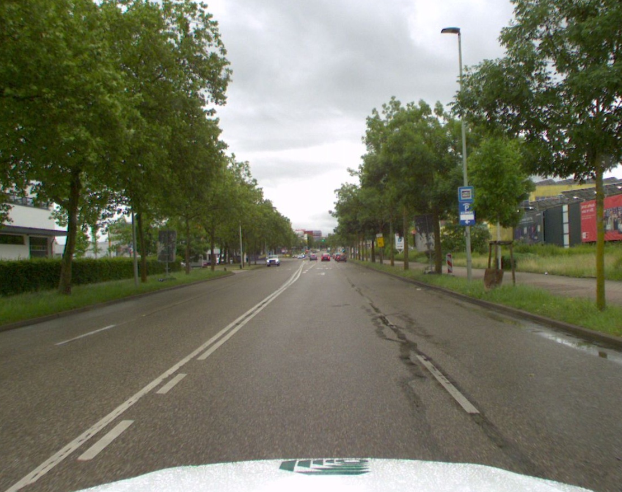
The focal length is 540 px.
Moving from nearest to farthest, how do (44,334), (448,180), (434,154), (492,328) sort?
(492,328), (44,334), (448,180), (434,154)

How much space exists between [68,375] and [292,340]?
3.74m

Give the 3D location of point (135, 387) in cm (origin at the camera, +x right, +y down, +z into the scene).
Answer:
(-209, 165, 643)

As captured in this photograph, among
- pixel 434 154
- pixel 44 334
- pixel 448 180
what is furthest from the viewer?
pixel 434 154

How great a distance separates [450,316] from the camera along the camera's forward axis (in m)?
12.8

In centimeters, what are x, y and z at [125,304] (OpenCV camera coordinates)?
(-717, 223, 2102)

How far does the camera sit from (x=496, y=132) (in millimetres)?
13044

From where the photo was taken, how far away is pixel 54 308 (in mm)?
18058

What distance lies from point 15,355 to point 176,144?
1420 centimetres

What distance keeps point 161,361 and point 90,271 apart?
29786mm

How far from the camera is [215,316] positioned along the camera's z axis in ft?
45.5

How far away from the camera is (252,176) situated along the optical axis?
56214 millimetres

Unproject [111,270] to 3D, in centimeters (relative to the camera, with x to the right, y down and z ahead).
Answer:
(-1428, 176, 3892)

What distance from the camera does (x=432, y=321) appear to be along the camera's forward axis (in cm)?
1198

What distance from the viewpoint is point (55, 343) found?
35.6ft

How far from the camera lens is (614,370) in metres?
6.78

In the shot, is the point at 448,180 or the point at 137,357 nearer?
the point at 137,357

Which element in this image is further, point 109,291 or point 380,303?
point 109,291

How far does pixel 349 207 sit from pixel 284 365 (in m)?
49.0

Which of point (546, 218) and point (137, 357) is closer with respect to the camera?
point (137, 357)

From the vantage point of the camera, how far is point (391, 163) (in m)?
25.6

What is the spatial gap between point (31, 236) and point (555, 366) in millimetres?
58241

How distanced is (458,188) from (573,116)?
923 centimetres
